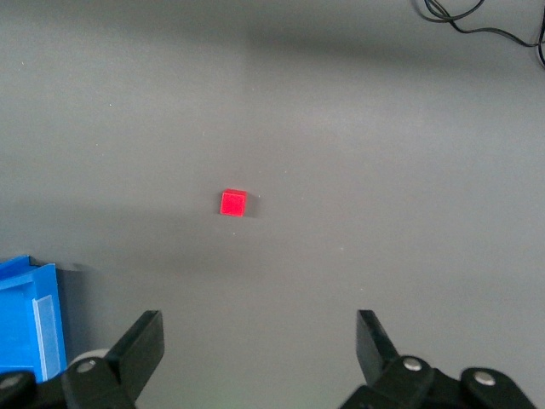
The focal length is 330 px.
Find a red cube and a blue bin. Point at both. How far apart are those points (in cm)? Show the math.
Red cube: at (233, 199), depth ≈ 55.0 cm
Blue bin: at (31, 324), depth ≈ 51.2 cm
Gap in the image plane ≈ 37.0 cm
Depth gap = 55.0 - 51.2 = 3.8 cm
Distance = √(gap in the image plane² + depth gap²) = √(37.0² + 3.8²) = 37.2 cm
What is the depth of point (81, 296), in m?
0.60
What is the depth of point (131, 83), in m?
0.53
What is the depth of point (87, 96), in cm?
53.4
